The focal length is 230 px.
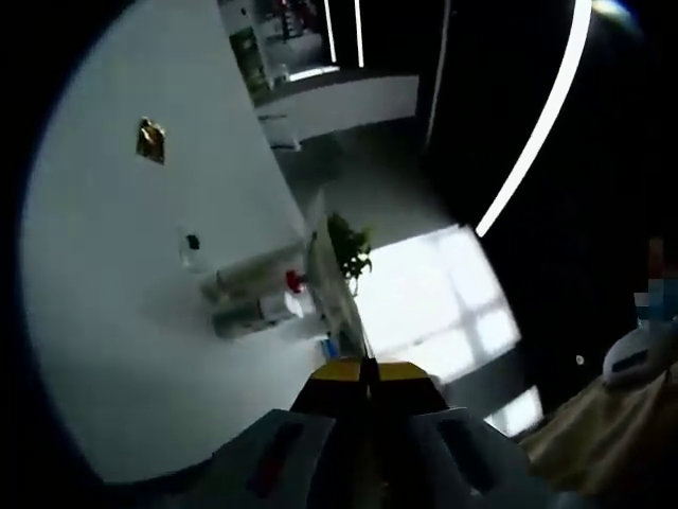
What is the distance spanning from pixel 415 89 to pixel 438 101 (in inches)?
13.30

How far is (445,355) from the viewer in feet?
7.20

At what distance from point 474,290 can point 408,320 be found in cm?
91.3

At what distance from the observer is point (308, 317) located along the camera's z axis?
86.8cm

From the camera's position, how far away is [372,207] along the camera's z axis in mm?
2889

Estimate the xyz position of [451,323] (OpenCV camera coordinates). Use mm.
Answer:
(1028, 710, 2332)

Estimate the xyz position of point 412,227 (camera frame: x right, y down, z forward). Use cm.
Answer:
(65.7, -42.9, 279.4)

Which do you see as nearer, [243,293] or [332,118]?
[243,293]

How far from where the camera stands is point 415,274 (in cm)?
257.5

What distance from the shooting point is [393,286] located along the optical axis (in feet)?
8.27

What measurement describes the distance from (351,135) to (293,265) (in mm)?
3723

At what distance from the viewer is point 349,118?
252.1 cm

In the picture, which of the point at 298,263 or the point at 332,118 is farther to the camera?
the point at 332,118

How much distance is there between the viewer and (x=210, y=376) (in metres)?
0.21

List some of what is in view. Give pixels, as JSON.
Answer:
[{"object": "pouch", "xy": [337, 284]}]

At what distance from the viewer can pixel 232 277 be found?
26.7 cm

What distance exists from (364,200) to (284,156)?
62.72 inches

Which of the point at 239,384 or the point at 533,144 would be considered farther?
the point at 533,144
